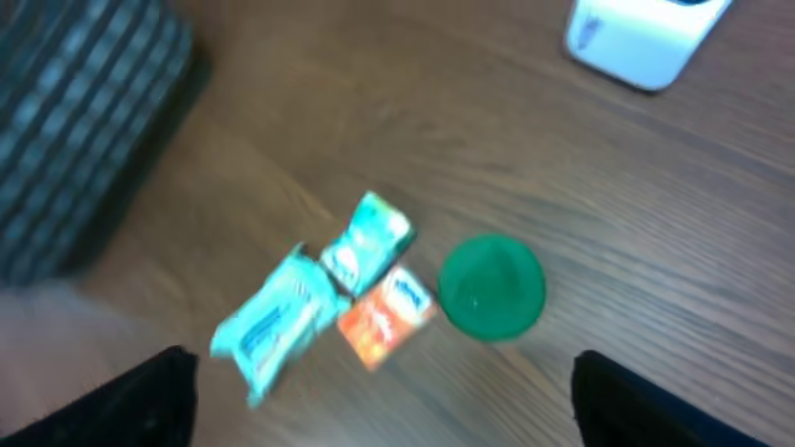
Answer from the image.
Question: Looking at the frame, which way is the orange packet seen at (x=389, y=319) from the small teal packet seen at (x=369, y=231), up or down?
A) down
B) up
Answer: A

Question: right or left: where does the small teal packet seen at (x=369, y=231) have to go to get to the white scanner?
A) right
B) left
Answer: A

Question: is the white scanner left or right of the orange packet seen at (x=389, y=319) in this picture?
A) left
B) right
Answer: B

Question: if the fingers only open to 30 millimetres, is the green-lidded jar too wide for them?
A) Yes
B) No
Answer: A

